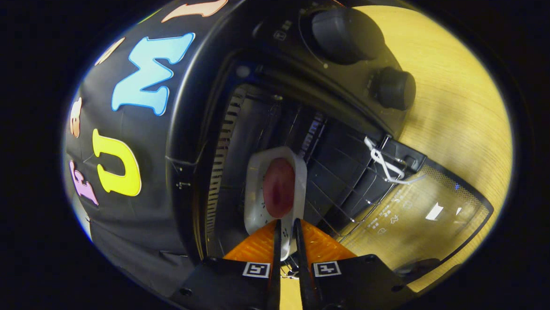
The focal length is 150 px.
real distance point (306, 231) to point (380, 230): 9.4 centimeters
point (380, 230) depth value: 11.6 centimeters
point (263, 61) z distance from camera: 5.5 centimeters
depth reading for point (412, 144): 10.9 centimeters
point (396, 206) camera depth: 11.0 centimeters
estimated depth of point (306, 231): 10.8 centimeters
true distance point (261, 237) to point (412, 144): 17.9 centimeters
